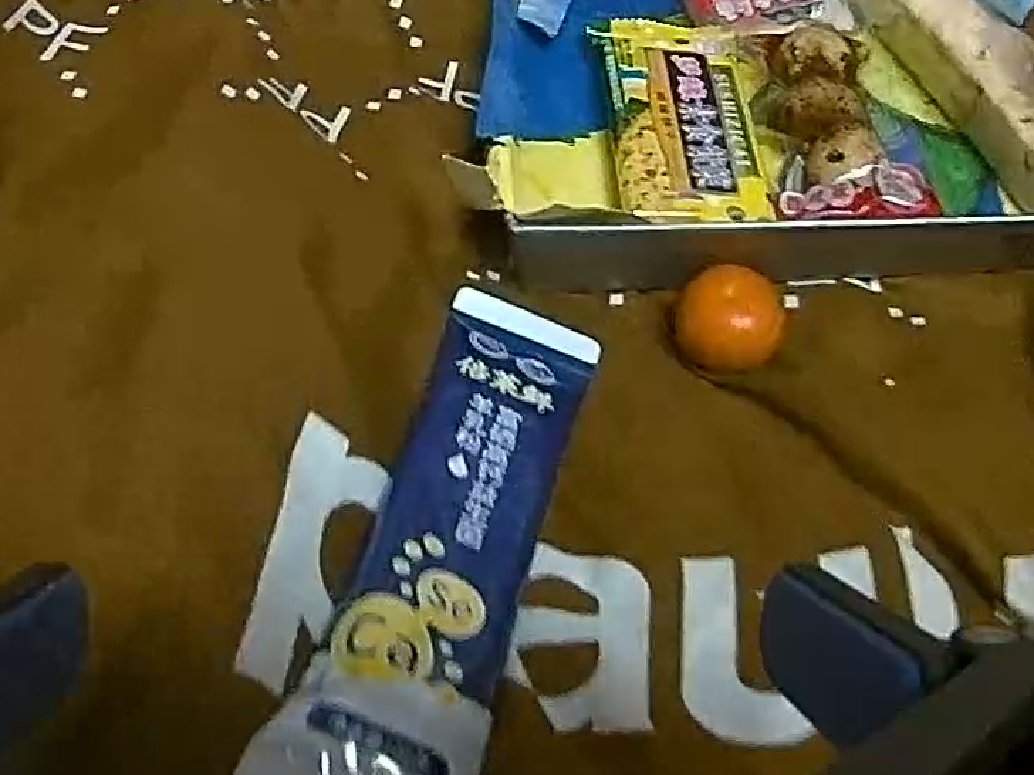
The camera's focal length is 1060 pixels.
Vertical direction in the photo, the blue snack packet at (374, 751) to the tray at (571, 251): up.
Left/right direction to push the small orange ball to the tray at (571, 251): left.
Vertical direction in the photo, the blue snack packet to the small orange ball: up.
In the photo, the tray at (571, 251) appears, relative to the blue snack packet, more to the right.
With the small orange ball as reference, camera depth of the blue snack packet: closer.
